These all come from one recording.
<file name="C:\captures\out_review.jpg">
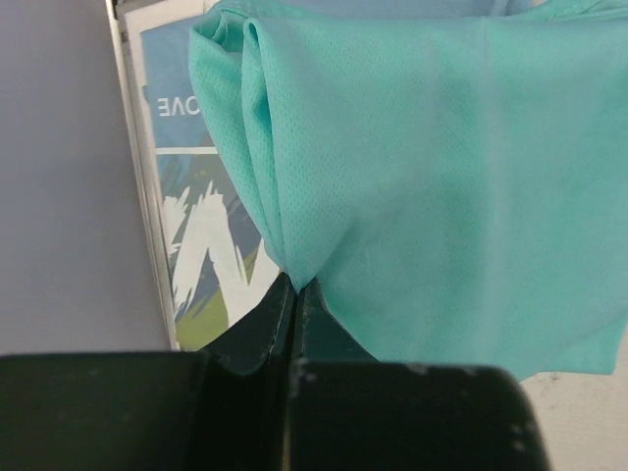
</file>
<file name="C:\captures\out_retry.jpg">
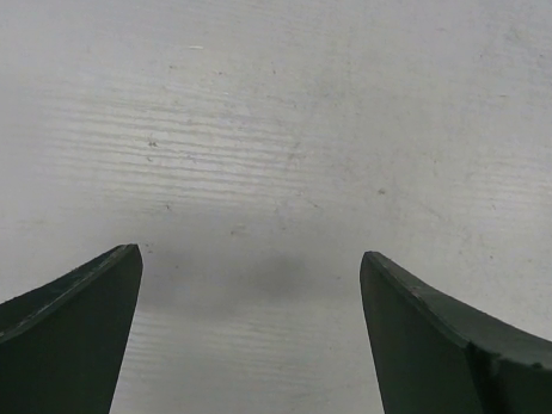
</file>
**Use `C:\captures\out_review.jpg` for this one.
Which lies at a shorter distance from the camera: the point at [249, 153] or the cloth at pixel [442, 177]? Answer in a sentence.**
It's the point at [249, 153].

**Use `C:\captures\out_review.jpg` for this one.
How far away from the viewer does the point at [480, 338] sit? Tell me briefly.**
Looks like 200 millimetres.

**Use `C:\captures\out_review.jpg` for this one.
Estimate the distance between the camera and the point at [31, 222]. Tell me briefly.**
Around 277 millimetres.

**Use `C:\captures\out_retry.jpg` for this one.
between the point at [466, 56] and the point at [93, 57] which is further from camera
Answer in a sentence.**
The point at [466, 56] lies farther out.

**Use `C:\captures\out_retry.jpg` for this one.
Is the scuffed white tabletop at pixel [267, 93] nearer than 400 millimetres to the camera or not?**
yes

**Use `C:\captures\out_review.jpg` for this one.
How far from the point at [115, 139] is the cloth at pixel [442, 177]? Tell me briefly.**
Approximately 297 millimetres.

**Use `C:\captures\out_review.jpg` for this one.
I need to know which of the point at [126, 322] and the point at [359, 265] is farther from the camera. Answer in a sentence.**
It would be the point at [126, 322].

